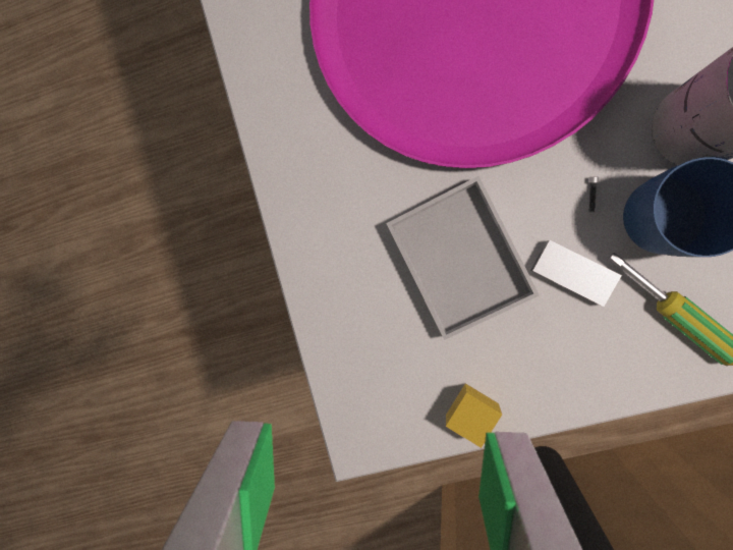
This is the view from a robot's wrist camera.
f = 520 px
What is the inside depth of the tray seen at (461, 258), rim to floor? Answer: 2 cm.
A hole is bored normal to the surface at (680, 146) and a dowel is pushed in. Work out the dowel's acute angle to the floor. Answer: 0 degrees.
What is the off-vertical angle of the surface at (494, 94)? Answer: 90 degrees.
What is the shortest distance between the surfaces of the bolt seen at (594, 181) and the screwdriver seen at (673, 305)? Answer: 4 cm.
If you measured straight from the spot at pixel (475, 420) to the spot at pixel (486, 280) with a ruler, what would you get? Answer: 11 cm.
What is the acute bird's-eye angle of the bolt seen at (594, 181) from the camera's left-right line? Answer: 88 degrees.
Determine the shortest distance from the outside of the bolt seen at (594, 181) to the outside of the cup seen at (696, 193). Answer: 2 cm.
